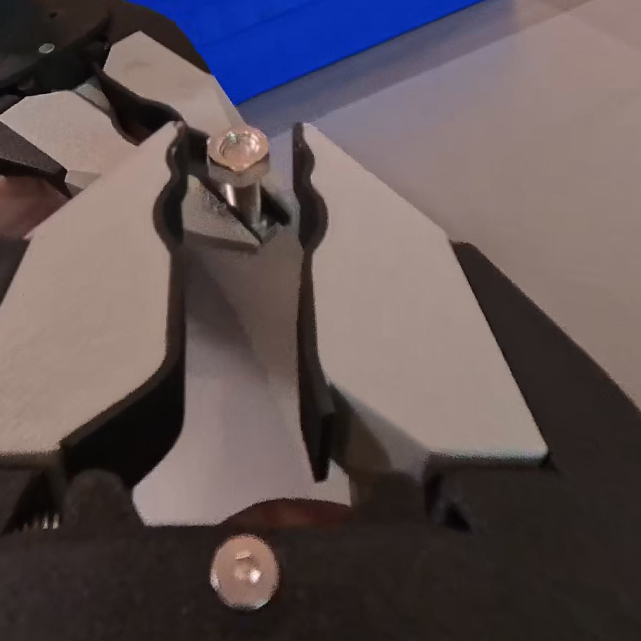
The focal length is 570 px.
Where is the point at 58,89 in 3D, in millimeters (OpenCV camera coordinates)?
(-100, -87, 192)

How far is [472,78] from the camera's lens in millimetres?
329

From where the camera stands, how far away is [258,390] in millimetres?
241

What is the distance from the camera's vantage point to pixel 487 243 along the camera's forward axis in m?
0.261

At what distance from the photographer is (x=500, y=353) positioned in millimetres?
82

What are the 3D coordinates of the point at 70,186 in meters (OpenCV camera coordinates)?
(-0.078, -0.042, 0.164)

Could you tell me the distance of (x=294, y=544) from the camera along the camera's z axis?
58 millimetres

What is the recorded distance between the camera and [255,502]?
218 mm

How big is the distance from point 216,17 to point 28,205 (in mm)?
155

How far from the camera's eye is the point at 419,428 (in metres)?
0.073

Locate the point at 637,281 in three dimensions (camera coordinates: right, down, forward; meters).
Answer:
(0.120, -0.019, 0.239)

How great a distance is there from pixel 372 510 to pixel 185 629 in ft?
0.070

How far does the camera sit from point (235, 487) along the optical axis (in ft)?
0.730

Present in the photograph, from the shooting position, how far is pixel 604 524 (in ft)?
0.224
